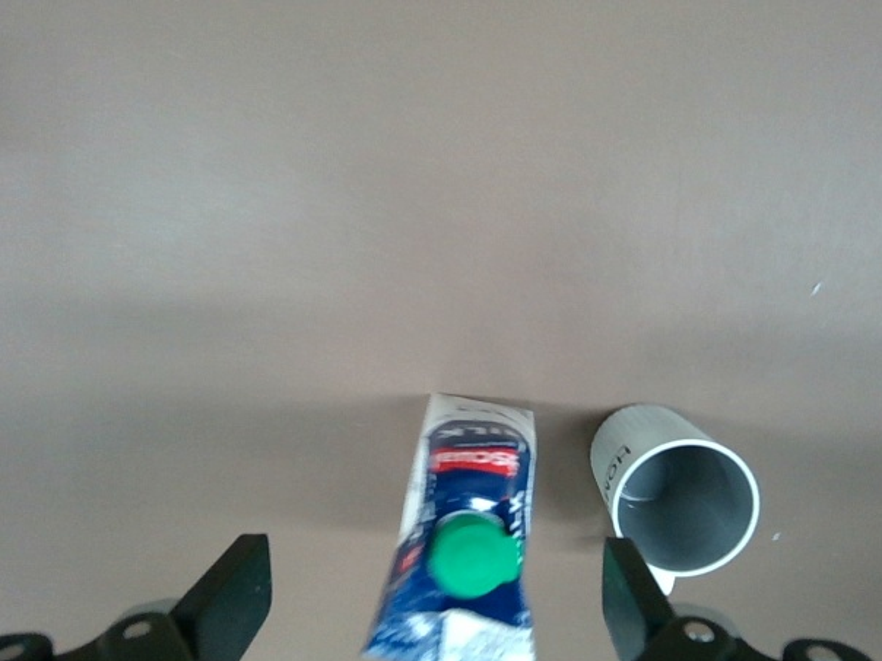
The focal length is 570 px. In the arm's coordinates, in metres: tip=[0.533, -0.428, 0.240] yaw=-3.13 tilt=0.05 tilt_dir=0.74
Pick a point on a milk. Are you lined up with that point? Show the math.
Milk: at (465, 562)
Going straight down, the gripper lands at: (456, 473)
Gap right in the image ≈ 0.005 m
Gap up in the image ≈ -0.024 m
Image right, in the arm's axes = (cos(yaw), sin(yaw)) = (cos(-3.13), sin(-3.13)) = (-1.000, -0.012)
Image up, in the arm's axes = (-sin(yaw), cos(yaw)) = (0.012, -1.000)
Move = gap right × image right + gap up × image up = 0.005 × (-1.000, -0.012) + (-0.024) × (0.012, -1.000) = (-0.005, 0.024) m
New position = tip + move = (0.533, -0.428) + (-0.005, 0.024) = (0.528, -0.404) m
Length of the move = √((-0.005)² + 0.024²) = 0.025 m
Lined up (within 0.02 m)? 0.025 ≥ 0.02, so no
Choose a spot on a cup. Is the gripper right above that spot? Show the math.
Cup: at (679, 496)
Going straight down, the gripper lands at: (456, 473)
Gap right in the image ≈ 0.145 m
Gap up in the image ≈ -0.066 m
Image right, in the arm's axes = (cos(yaw), sin(yaw)) = (cos(-3.13), sin(-3.13)) = (-1.000, -0.012)
Image up, in the arm's axes = (-sin(yaw), cos(yaw)) = (0.012, -1.000)
Move = gap right × image right + gap up × image up = 0.145 × (-1.000, -0.012) + (-0.066) × (0.012, -1.000) = (-0.146, 0.064) m
New position = tip + move = (0.533, -0.428) + (-0.146, 0.064) = (0.387, -0.364) m
Length of the move = √((-0.146)² + 0.064²) = 0.159 m
Lined up (within 0.02 m)? 0.159 ≥ 0.02, so no
